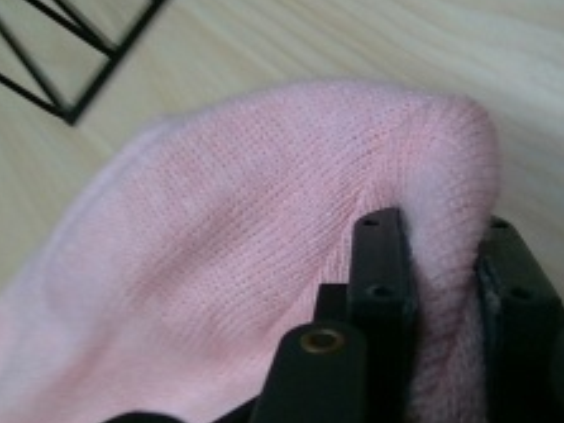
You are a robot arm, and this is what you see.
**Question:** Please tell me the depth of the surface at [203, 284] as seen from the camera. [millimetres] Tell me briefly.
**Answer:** The surface at [203, 284] sits 161 mm from the camera.

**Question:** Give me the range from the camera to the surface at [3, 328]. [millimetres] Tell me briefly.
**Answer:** From the lens, the surface at [3, 328] is about 221 mm away.

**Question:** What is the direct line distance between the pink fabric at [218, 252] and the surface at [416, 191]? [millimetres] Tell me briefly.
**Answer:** The distance of the pink fabric at [218, 252] from the surface at [416, 191] is about 75 mm.

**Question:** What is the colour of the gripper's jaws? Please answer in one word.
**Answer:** Black

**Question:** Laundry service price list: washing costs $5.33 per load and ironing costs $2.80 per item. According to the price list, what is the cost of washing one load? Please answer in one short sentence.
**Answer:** Washing one load costs $5.33.

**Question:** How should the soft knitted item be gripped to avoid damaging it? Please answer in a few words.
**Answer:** Gently, without snagging the knit.

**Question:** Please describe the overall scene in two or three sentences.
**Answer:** A black gripper holds a fold of soft, pink knitted fabric between its jaws. The fabric spreads out to the left over a pale surface with a wood-like grain. Part of a thin black frame is visible in the upper left corner.

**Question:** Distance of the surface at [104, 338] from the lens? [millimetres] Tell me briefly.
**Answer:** From the viewpoint of this photo, the surface at [104, 338] is 181 mm away.

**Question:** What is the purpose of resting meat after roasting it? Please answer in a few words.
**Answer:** To help it retain its juices.

